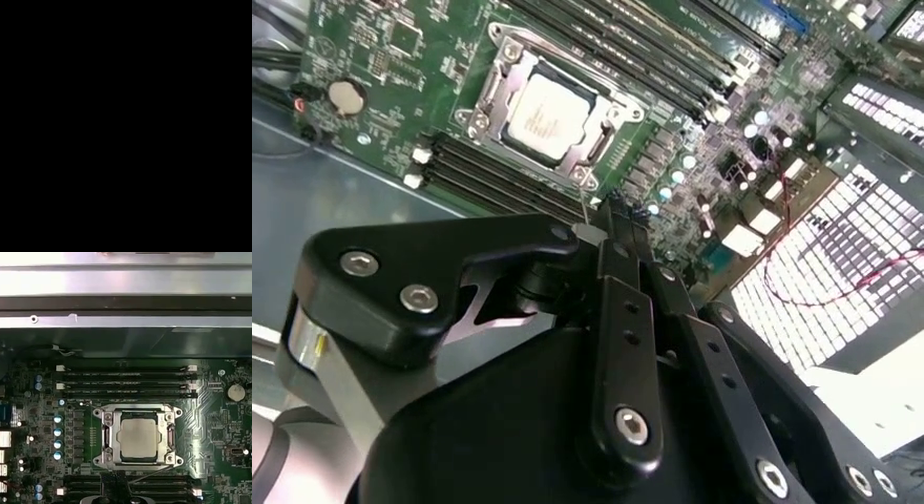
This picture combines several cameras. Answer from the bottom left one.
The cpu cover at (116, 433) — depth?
Around 278 mm
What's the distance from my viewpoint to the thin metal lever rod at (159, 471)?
Around 284 mm
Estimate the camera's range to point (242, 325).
Around 153 mm
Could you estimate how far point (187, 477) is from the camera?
Around 286 mm
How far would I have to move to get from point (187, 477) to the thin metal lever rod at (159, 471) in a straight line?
Around 32 mm
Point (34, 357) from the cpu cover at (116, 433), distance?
Around 126 mm
